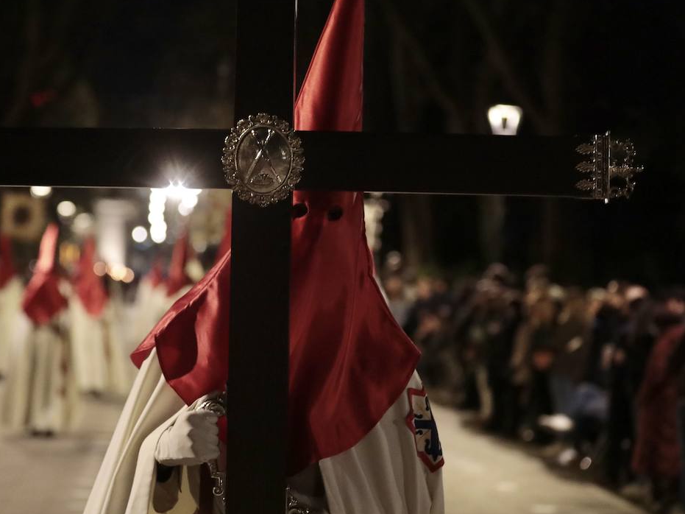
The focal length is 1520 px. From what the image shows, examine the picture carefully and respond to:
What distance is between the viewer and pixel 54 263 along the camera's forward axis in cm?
1709

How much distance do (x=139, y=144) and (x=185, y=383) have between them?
2.48 ft

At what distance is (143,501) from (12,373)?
1329 centimetres

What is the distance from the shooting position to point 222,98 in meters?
58.4

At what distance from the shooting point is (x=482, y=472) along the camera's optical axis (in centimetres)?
1489

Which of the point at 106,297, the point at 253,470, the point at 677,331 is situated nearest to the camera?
the point at 253,470

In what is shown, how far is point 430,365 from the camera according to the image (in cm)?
2391

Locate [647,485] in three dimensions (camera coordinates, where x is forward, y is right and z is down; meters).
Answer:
(12.95, 2.60, 1.94)

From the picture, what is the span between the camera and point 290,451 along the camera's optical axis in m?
4.70

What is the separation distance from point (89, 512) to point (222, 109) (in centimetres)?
5307

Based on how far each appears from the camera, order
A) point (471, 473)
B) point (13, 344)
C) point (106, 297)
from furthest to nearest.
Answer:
point (106, 297)
point (13, 344)
point (471, 473)

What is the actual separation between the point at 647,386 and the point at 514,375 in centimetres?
536

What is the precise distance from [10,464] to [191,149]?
1080cm

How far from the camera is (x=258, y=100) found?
4565mm

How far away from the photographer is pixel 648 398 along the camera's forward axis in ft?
40.1

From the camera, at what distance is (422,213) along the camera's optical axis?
35330mm

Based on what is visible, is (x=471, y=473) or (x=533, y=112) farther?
(x=533, y=112)

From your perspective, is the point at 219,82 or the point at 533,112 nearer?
the point at 533,112

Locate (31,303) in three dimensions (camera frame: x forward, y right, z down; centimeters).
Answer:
(1712, -352, 52)

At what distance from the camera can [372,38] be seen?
122 ft

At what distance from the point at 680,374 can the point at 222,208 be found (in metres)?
16.0

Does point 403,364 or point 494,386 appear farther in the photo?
point 494,386

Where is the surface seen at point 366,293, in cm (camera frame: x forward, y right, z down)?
(486, 8, 12)
